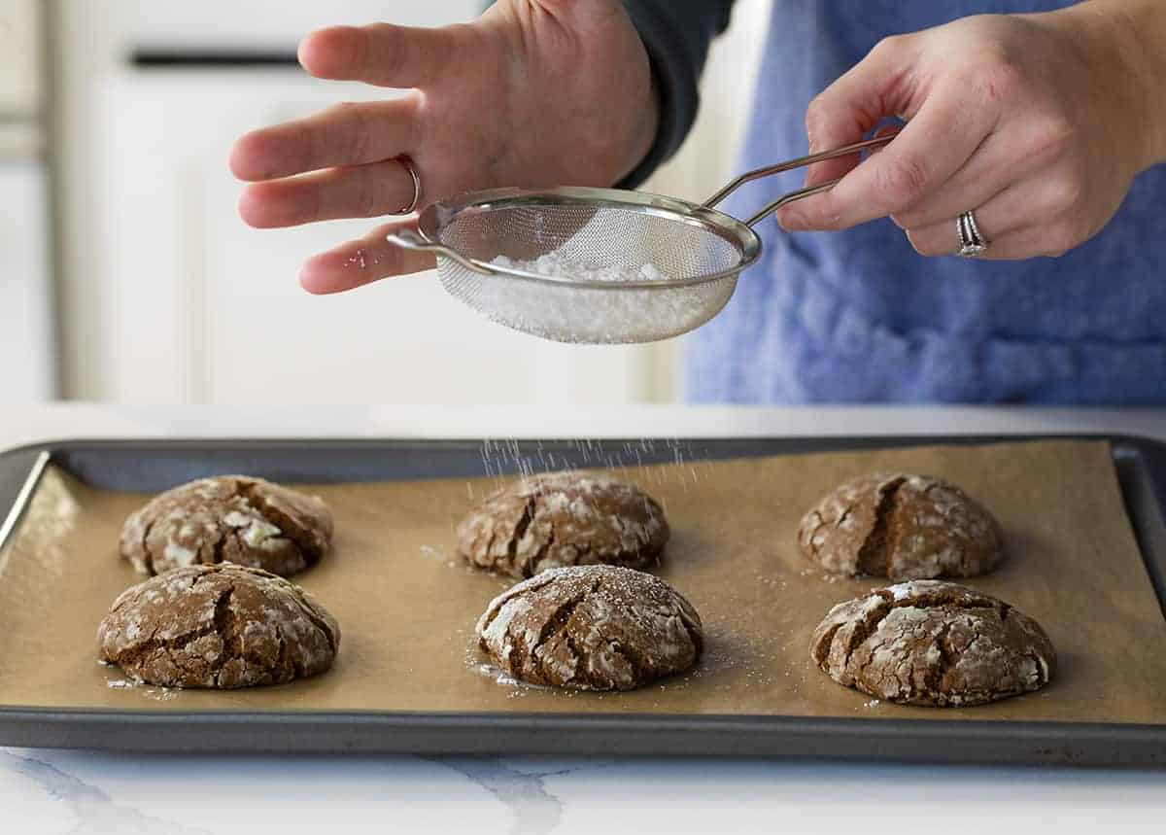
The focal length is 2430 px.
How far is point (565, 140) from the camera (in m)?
0.925
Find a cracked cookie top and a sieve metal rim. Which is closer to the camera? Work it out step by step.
Cracked cookie top: pixel (934, 645), depth ≈ 77.5 cm
Sieve metal rim: pixel (587, 199), depth ≈ 86.9 cm
Compare the depths: 77.5 < 86.9
Closer: cracked cookie top
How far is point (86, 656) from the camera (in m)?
0.798
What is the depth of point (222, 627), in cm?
78.5
